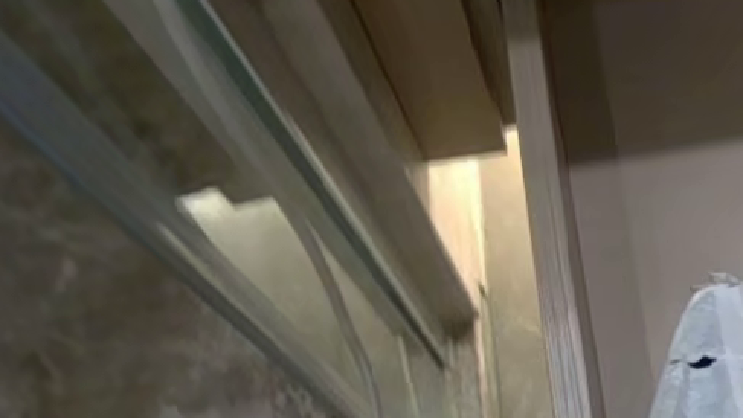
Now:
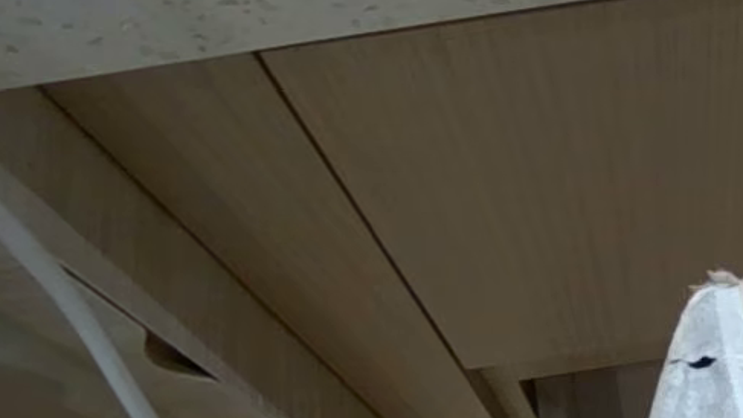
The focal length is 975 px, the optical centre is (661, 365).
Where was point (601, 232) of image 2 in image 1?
out of view
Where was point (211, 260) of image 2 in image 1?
out of view
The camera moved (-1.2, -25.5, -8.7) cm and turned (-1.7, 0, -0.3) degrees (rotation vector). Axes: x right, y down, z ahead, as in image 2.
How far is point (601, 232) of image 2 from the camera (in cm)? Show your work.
Match in image 1: out of view, so can't triangulate
Depth by eye ≈ 37.6 cm
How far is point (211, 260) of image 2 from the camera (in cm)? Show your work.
Match in image 1: out of view, so can't triangulate
Depth by eye ≈ 34.1 cm
